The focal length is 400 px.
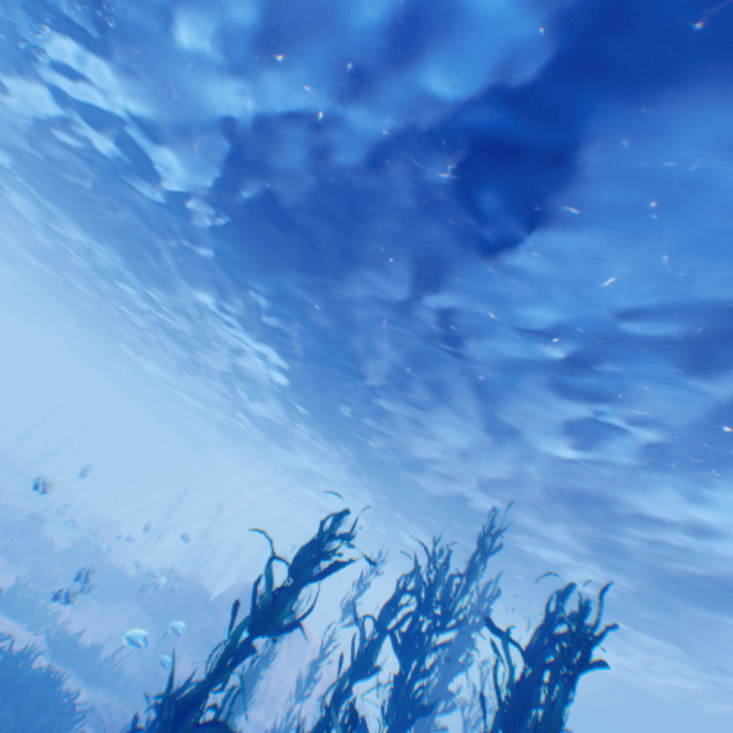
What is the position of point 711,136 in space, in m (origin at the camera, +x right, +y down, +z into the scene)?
(4.29, -2.86, 4.81)

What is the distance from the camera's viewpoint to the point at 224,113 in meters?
8.60

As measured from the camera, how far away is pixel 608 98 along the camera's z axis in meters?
5.04

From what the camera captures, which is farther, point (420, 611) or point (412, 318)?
point (412, 318)

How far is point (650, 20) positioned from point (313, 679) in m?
14.4

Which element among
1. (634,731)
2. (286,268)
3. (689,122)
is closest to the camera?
(689,122)

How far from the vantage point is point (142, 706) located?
12940 mm

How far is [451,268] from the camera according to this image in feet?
27.9

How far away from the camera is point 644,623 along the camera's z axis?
17702mm

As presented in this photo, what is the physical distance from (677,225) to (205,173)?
10.5 metres

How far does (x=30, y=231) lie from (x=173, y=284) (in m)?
12.6

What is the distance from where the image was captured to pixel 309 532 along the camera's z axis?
60.2 metres

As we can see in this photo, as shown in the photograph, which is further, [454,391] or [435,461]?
[435,461]

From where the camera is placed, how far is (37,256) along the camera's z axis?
84.0ft

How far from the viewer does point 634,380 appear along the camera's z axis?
8175 mm

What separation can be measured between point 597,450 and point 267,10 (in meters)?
12.0

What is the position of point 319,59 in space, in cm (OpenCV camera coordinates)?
(-80, -525, 663)

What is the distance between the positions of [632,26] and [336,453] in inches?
832

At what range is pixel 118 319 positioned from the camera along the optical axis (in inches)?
1053

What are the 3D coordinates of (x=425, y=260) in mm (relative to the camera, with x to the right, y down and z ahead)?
(1323, -2370, 8716)

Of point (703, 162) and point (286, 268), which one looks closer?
point (703, 162)

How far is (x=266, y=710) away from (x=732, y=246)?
22286mm

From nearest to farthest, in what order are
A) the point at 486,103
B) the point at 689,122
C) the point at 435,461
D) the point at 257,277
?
the point at 689,122 → the point at 486,103 → the point at 257,277 → the point at 435,461
